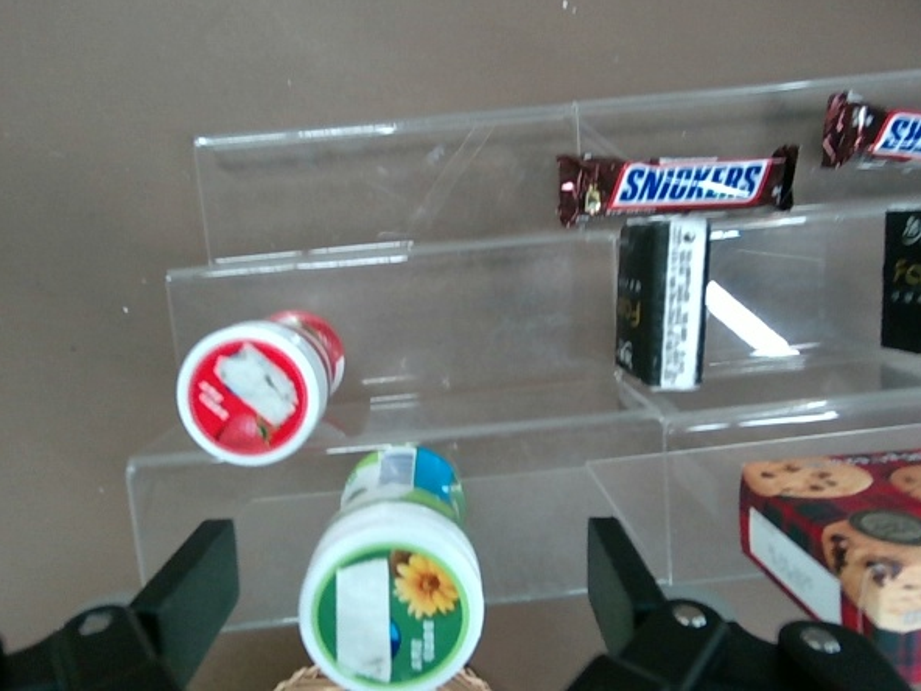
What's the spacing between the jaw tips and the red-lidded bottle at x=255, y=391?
Approx. 101mm.
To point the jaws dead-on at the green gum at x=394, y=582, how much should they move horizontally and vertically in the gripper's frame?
Left 7mm and down 26mm.
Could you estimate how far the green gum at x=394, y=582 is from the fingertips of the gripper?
Approx. 31mm.
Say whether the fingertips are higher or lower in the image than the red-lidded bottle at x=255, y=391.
Lower.
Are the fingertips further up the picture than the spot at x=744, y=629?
Yes.
